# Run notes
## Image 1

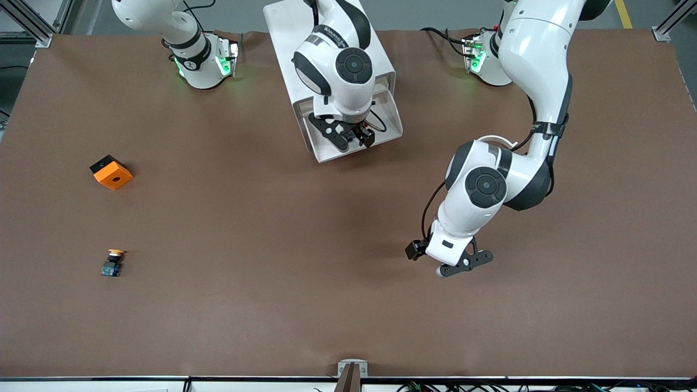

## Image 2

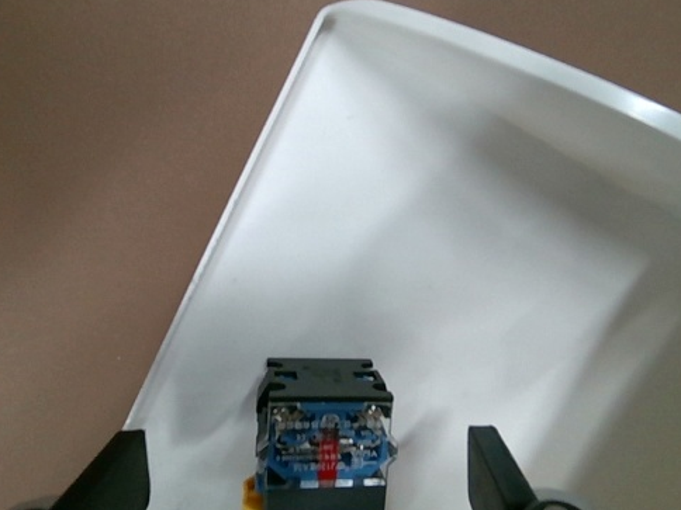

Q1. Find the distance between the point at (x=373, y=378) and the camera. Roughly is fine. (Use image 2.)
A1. 0.15 m

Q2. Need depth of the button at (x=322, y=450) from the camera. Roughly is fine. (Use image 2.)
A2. 0.14 m

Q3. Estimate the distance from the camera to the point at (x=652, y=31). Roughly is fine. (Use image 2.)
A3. 0.31 m

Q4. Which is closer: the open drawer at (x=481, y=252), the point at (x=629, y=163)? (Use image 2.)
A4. The point at (x=629, y=163)

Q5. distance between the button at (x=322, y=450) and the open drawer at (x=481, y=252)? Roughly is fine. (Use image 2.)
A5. 0.07 m

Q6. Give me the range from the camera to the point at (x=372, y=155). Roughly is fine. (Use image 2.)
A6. 0.15 m

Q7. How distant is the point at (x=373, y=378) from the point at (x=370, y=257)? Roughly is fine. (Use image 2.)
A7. 0.04 m

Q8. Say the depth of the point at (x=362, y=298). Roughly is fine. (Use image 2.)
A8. 0.17 m

